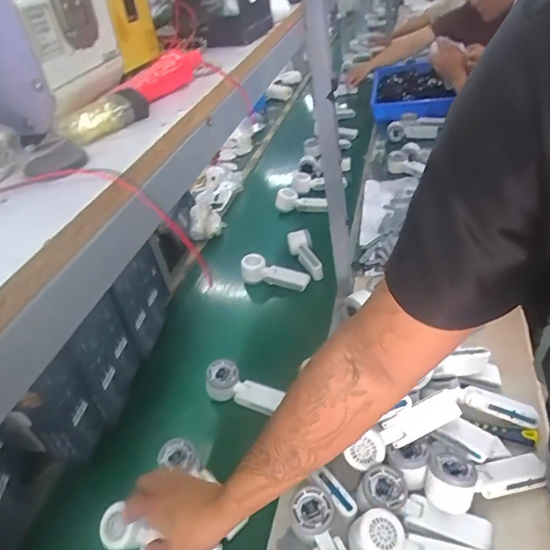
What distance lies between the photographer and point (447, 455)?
2.054ft

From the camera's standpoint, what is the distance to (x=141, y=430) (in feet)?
3.061

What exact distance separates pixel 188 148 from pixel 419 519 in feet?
1.759

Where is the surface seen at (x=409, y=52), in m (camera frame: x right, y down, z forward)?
(0.696, -1.153, 2.408)

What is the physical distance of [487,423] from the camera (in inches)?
26.97

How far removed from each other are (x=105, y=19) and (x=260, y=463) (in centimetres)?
44.0

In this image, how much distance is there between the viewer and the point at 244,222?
1.443 metres

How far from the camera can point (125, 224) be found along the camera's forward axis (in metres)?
0.278

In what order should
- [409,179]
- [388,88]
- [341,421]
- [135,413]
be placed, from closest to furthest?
[341,421] < [135,413] < [409,179] < [388,88]

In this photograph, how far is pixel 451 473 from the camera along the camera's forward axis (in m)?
0.595

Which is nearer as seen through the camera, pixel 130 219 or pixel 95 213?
pixel 95 213

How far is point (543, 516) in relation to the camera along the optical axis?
0.599 m

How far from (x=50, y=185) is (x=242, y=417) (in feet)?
2.166

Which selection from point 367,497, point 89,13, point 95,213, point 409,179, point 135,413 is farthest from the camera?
point 409,179

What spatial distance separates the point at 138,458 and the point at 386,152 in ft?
3.965

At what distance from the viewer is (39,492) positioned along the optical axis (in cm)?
74.9

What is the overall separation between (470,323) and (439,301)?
1.09 inches

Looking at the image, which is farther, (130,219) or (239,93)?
(239,93)

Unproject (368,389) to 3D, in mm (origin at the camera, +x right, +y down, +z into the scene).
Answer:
(83, 102, 414)

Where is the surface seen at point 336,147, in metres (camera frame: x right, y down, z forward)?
(0.111, -0.229, 0.837)

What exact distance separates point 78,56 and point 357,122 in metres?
1.945

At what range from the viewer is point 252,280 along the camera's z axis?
3.609 feet

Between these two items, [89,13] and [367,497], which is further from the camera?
[367,497]
